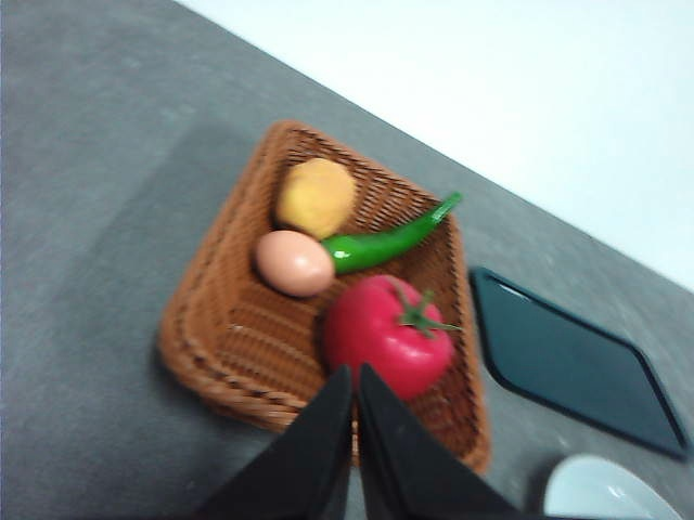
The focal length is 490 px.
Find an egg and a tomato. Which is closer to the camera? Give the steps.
Egg: at (294, 263), depth ~ 33.8 cm
Tomato: at (388, 337), depth ~ 28.8 cm
Depths: 28.8 < 33.8
Answer: tomato
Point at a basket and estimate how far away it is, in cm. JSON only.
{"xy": [217, 324], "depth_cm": 30.1}
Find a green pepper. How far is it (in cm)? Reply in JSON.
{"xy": [382, 241], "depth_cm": 42.0}
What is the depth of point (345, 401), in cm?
10.1
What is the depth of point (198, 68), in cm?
55.3
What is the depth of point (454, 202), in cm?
46.2
